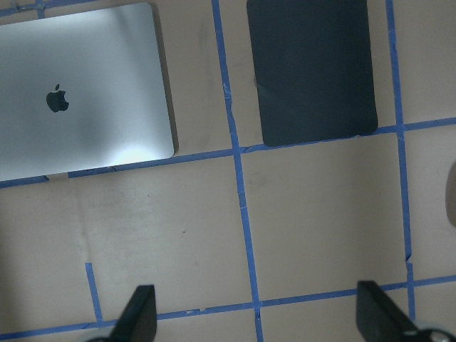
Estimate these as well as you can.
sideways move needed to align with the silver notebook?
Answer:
0.22 m left
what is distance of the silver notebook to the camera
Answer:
0.46 m
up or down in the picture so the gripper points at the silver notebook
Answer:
Up
